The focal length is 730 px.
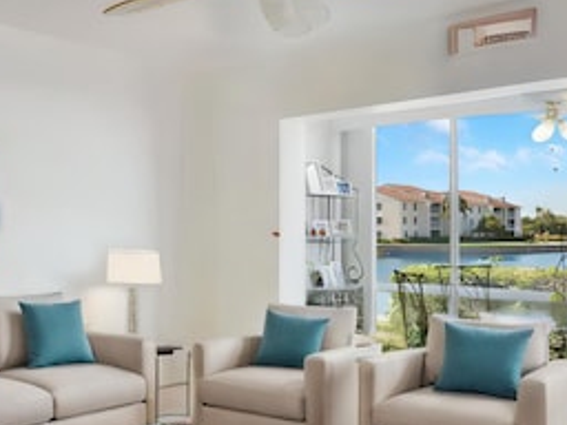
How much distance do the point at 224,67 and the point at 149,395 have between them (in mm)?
2917

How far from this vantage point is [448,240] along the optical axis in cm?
655

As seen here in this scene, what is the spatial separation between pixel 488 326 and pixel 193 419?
192 cm

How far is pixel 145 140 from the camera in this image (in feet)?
19.6

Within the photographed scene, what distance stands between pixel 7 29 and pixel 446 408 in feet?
12.2

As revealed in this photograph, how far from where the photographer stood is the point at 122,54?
5.73 metres

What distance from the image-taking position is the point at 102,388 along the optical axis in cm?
420

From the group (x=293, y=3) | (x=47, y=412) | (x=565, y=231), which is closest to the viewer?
(x=293, y=3)

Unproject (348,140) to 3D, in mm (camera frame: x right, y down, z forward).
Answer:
(591, -678, 7063)

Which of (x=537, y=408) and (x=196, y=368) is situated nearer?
(x=537, y=408)

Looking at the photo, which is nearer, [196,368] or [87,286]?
[196,368]

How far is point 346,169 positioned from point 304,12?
384 centimetres

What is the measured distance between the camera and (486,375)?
3.89m

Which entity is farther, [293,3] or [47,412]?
[47,412]

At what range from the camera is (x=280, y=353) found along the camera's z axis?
184 inches

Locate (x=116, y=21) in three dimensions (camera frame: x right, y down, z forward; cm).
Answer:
(-114, -130, 487)

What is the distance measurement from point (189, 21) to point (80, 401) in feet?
8.45

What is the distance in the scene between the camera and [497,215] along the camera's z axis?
638 centimetres

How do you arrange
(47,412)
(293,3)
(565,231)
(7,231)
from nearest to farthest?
(293,3) → (47,412) → (7,231) → (565,231)

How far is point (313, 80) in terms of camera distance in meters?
5.67

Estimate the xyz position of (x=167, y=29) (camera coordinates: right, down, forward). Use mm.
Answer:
(-832, -1282, 5094)

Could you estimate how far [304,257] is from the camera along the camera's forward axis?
6.18m

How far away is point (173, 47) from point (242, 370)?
254cm
